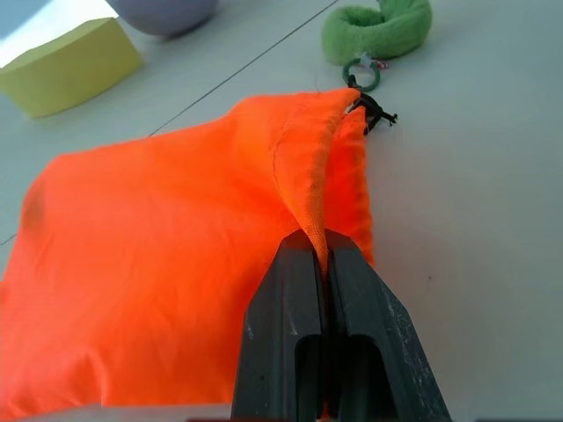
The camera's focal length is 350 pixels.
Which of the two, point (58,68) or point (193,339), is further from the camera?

It's point (58,68).

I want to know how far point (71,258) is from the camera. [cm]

Looks like 16.4 cm.

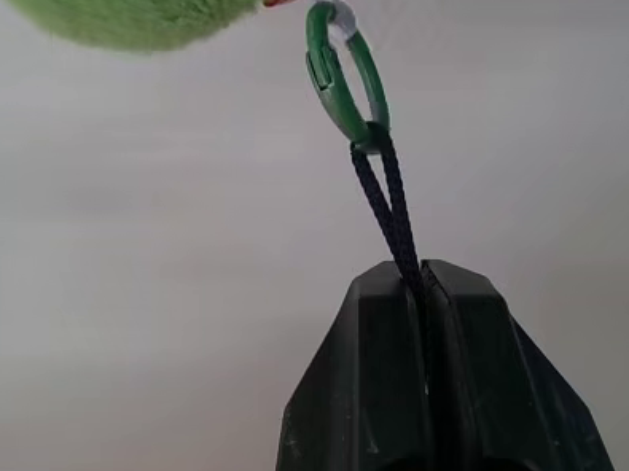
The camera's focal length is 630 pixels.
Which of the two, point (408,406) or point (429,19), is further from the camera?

It's point (429,19).

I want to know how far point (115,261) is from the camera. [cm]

Looks like 15.4 cm.

